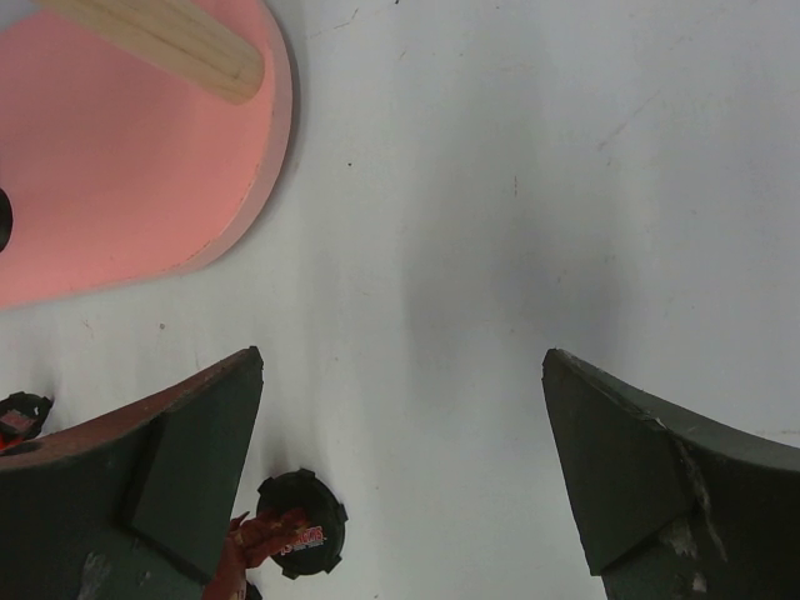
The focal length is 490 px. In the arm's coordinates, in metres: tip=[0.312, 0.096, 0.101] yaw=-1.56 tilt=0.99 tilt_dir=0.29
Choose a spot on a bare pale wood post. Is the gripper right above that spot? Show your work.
Bare pale wood post: at (170, 34)
Going straight down, the gripper lands at: (478, 346)
Offset right in the image ~ -0.098 m
Offset up in the image ~ 0.126 m
Image right, in the arm's axes = (cos(yaw), sin(yaw)) = (cos(-1.56), sin(-1.56)) = (0.011, -1.000)
Image up, in the arm's axes = (-sin(yaw), cos(yaw)) = (1.000, 0.011)
Move = offset right * image right + offset up * image up = -0.098 * (0.011, -1.000) + 0.126 * (1.000, 0.011) = (0.125, 0.099) m
Target = tip + move = (0.312, 0.096) + (0.125, 0.099) = (0.437, 0.195) m
Distance to move = sqrt(0.125**2 + 0.099**2) = 0.159 m
Lined up (within 0.02 m)? 0.159 >= 0.02, so no
